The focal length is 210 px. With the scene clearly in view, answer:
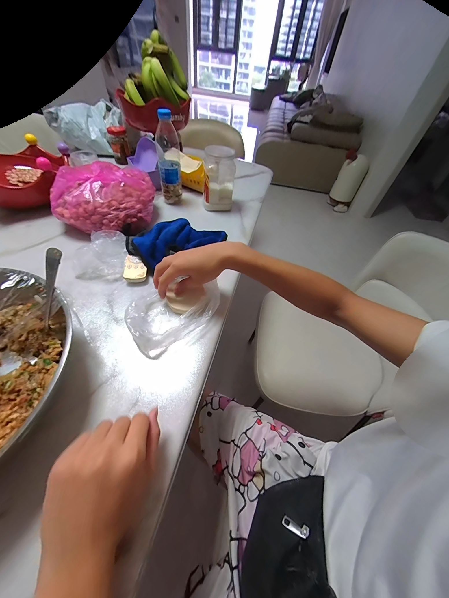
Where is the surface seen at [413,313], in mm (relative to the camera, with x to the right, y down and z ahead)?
(644, 51, 727)

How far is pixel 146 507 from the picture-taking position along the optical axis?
9.79 inches

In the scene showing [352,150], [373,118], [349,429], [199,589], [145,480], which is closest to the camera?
[145,480]

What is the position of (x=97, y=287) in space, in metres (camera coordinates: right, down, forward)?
(-0.266, -0.023, 0.445)

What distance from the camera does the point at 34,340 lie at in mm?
335

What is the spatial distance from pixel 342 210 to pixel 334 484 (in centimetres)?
272.6

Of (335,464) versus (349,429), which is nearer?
(335,464)

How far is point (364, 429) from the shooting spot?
0.314 meters

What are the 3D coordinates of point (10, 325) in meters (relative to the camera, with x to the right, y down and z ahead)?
(-0.331, 0.040, 0.330)

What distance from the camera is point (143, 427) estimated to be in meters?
0.230

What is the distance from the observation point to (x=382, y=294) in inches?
30.74

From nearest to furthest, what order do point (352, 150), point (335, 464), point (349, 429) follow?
point (335, 464)
point (349, 429)
point (352, 150)

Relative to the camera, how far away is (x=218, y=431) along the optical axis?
1.798 feet

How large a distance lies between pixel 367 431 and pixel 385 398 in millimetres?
438

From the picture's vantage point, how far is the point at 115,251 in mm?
490

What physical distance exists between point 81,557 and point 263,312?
69.1 centimetres

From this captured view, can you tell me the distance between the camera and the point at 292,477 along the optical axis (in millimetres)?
415

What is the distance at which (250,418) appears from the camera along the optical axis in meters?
0.520

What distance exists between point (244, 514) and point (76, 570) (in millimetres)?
367

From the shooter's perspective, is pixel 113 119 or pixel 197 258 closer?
pixel 197 258

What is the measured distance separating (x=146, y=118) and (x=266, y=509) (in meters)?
1.052

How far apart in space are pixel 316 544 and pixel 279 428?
0.242 meters

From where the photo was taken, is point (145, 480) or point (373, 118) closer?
point (145, 480)
